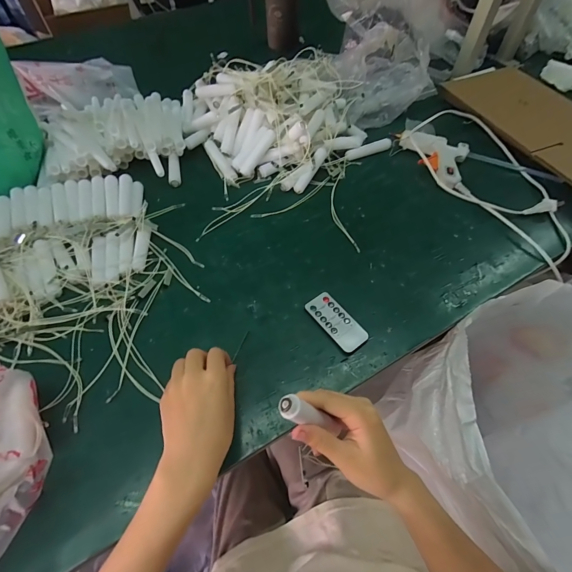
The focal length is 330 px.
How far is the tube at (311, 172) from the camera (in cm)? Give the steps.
Opposite edges: (325, 147), (296, 193)
Actual size parallel to the image plane ~ 9.1 cm
Apparent size = sqrt((325 - 296)**2 + (193 - 147)**2) = 54 px
Distance = focal length * actual size / apparent size = 330 * 9.1 / 54 = 55.6 cm
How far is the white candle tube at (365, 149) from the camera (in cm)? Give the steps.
Opposite edges: (344, 157), (391, 142)
Actual size parallel to the image plane ~ 9.1 cm
Apparent size = sqrt((391 - 344)**2 + (157 - 142)**2) = 49 px
Distance = focal length * actual size / apparent size = 330 * 9.1 / 49 = 61.3 cm
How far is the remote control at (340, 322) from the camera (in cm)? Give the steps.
Opposite edges: (314, 297), (359, 346)
Actual size parallel to the image plane ~ 8.3 cm
Apparent size = sqrt((359 - 314)**2 + (346 - 297)**2) = 67 px
Distance = focal length * actual size / apparent size = 330 * 8.3 / 67 = 40.9 cm
